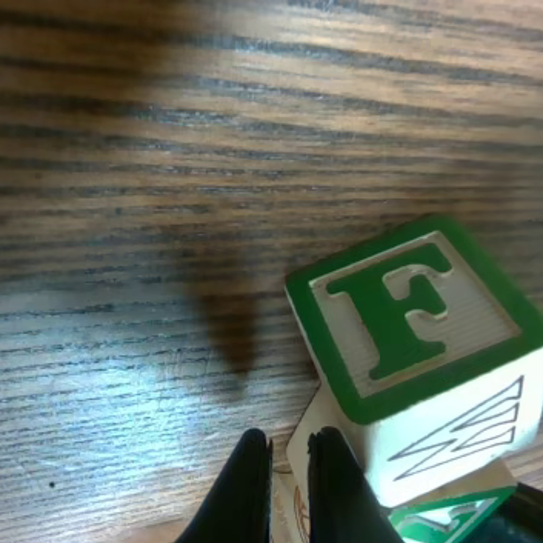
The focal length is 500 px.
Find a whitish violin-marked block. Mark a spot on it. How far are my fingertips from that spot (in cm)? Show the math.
Where the fingertips would meet: pixel (278, 455), depth ≈ 9.5 cm
Whitish violin-marked block: pixel (433, 343), depth ≈ 7.0 cm
Forward = object depth - fingertip depth = 7.0 - 9.5 = -2.5 cm
Right of the fingertips ≈ 2.2 cm
Down from the fingertips ≈ -2.4 cm
Total distance = √(forward² + right² + down²) = √((-2.5)² + 2.2² + (-2.4)²) = 4.1 cm
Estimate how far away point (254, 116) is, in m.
0.063
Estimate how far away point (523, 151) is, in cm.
8.0
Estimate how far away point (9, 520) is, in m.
0.104
